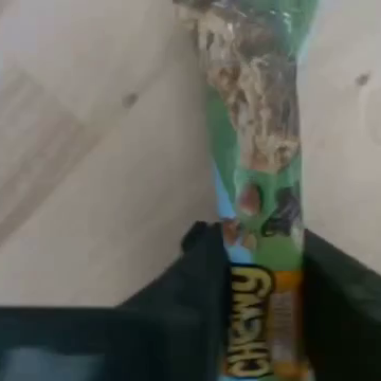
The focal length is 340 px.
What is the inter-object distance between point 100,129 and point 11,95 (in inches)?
1.00

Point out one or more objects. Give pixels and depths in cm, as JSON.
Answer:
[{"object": "green-wrapped granola bar", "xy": [257, 139], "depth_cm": 7.9}]

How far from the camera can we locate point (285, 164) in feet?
0.259

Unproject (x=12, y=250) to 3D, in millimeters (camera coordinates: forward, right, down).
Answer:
(98, -48, 16)

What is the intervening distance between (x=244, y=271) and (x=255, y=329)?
0.015 m

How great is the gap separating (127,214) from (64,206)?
0.057 ft

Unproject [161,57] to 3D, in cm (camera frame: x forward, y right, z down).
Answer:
(9.9, -0.8, -3.8)

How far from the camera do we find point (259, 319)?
0.267 feet

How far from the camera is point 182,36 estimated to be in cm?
9.9

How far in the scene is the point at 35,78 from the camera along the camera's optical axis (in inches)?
3.87

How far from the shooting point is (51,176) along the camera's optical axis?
0.098 m

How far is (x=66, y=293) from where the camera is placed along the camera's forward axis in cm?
9.8

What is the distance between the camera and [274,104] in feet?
0.259

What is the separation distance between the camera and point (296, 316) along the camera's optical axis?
82 mm

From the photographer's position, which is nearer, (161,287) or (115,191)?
(161,287)

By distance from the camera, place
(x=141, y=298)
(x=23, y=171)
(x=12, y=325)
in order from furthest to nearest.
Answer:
(x=23, y=171)
(x=141, y=298)
(x=12, y=325)

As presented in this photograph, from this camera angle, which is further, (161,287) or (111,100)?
(111,100)

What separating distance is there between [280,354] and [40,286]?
66mm
